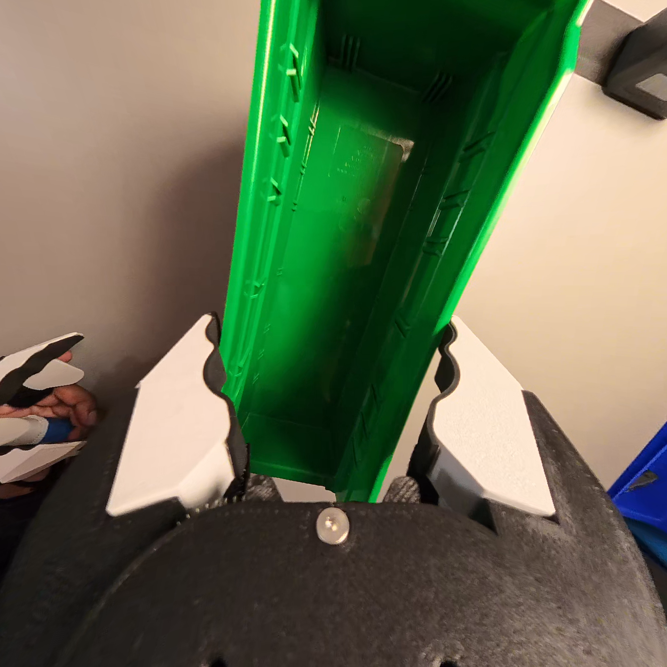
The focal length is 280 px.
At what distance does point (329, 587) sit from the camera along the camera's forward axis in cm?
4.3

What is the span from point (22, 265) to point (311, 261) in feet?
1.029

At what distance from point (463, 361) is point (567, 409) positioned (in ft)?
1.219

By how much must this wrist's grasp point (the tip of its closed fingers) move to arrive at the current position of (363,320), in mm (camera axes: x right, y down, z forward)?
(24, 5, 56)

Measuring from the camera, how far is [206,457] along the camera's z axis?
6.5cm

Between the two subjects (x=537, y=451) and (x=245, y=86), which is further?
(x=245, y=86)

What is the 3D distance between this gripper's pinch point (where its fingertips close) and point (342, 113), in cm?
11.7

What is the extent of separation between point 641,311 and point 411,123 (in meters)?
0.347

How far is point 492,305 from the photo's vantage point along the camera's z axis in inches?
12.18

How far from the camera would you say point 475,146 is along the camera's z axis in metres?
0.128

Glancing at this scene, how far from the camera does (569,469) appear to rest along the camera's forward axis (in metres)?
0.065

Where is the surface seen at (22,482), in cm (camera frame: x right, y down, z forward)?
(-28.5, 13.6, 25.6)

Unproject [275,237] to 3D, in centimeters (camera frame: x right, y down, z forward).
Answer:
(-3.2, -5.3, 15.5)

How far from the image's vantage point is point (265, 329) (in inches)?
7.57

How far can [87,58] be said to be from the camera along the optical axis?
231mm

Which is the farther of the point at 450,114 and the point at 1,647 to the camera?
the point at 450,114

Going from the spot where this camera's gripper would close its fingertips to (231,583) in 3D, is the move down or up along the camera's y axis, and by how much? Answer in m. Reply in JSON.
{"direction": "down", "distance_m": 0.054}

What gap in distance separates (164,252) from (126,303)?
74 mm

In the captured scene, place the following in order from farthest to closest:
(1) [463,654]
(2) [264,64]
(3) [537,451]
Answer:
(2) [264,64], (3) [537,451], (1) [463,654]

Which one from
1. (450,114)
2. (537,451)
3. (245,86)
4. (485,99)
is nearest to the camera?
(537,451)

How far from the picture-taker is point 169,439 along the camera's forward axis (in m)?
0.068

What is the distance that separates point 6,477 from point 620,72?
584 millimetres

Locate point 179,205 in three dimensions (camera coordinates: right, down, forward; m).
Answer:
(-0.149, -0.123, 0.269)

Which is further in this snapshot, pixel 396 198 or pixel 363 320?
pixel 363 320

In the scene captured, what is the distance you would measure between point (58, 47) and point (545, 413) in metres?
0.410

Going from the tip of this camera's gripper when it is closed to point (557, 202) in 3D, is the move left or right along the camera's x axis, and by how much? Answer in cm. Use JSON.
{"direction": "right", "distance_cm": 22.2}

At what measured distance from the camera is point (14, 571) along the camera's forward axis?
47 mm
